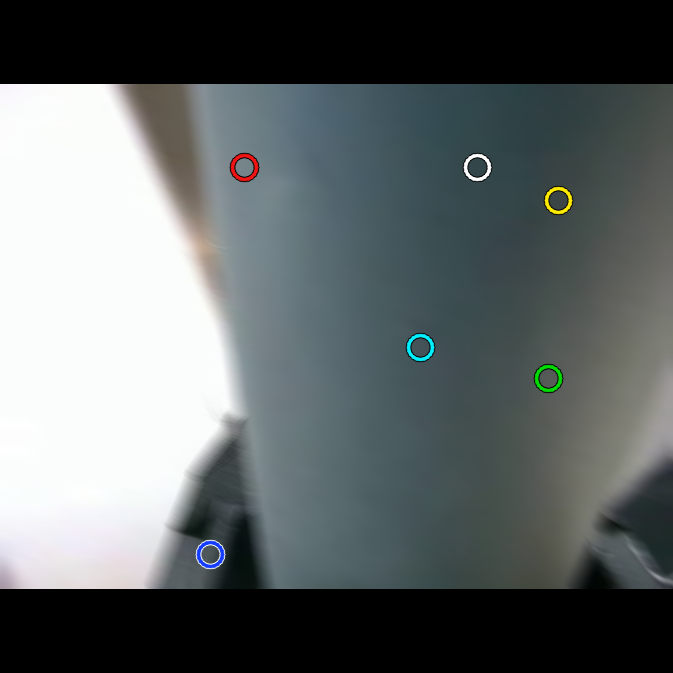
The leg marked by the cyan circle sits 43 millimetres from the camera.
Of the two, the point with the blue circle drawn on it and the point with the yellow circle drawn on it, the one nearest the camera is the point with the yellow circle drawn on it.
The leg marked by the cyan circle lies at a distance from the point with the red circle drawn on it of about 26 millimetres.
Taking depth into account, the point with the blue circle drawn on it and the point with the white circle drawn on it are 61 millimetres apart.
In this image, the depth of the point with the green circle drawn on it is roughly 45 millimetres.
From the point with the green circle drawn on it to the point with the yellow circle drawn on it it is 19 millimetres.
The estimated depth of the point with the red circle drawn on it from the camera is 44 millimetres.
